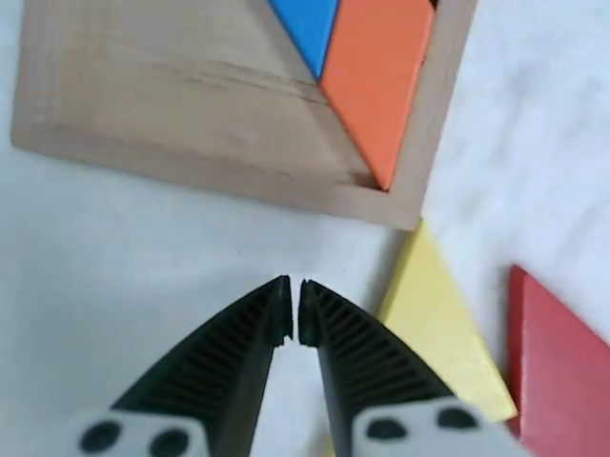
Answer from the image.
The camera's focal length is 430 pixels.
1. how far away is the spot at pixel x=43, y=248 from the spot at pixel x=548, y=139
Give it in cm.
15.8
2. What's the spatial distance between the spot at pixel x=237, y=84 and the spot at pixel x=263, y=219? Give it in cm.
4.0
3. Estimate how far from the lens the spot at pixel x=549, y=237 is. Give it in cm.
12.8
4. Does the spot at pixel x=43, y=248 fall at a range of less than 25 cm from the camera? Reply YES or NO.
YES
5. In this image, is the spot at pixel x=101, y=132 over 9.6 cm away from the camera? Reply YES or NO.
YES
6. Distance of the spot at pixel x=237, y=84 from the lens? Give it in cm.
12.6
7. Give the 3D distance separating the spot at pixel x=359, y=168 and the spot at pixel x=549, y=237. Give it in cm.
6.0
